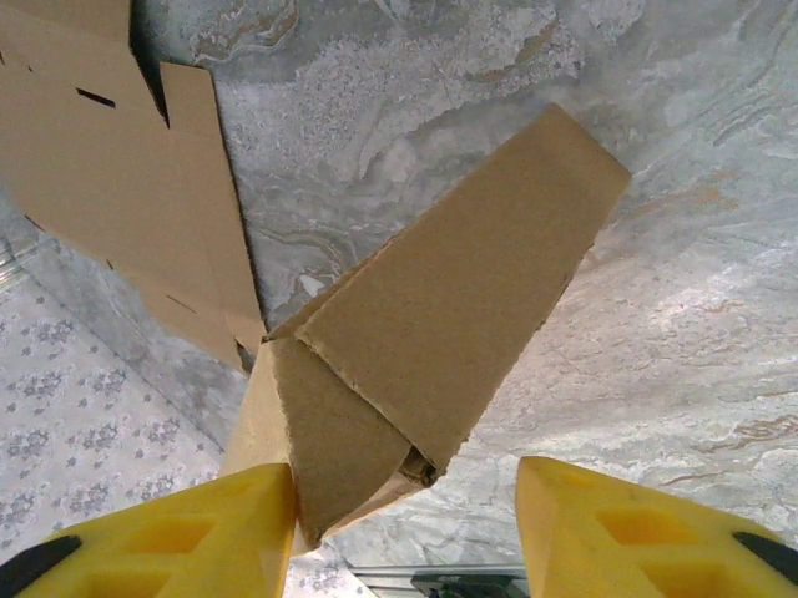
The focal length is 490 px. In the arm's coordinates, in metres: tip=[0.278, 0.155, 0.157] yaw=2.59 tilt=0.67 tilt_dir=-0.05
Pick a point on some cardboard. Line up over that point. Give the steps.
Cardboard: at (372, 385)
Going straight down, the gripper lands at: (438, 437)
Gap right in the picture ≈ -0.014 m
Gap up in the picture ≈ 0.011 m
Picture right, in the arm's axes = (cos(yaw), sin(yaw)) = (cos(2.59), sin(2.59)) = (-0.852, 0.524)
Picture up, in the arm's axes = (-sin(yaw), cos(yaw)) = (-0.524, -0.852)
Move = gap right × picture right + gap up × picture up = -0.014 × (-0.852, 0.524) + 0.011 × (-0.524, -0.852) = (0.006, -0.017) m
Goal = tip + move = (0.278, 0.155) + (0.006, -0.017) = (0.284, 0.138) m
Length of the move = √(0.006² + (-0.017)²) = 0.018 m
Lined up before the move (within 0.02 m)? 0.018 < 0.02, so yes
